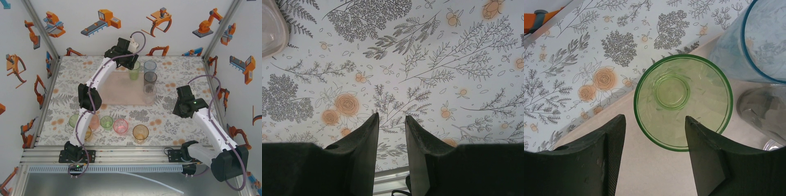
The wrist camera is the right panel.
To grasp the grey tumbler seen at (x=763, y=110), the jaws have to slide right.
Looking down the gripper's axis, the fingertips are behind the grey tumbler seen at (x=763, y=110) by 30 mm.
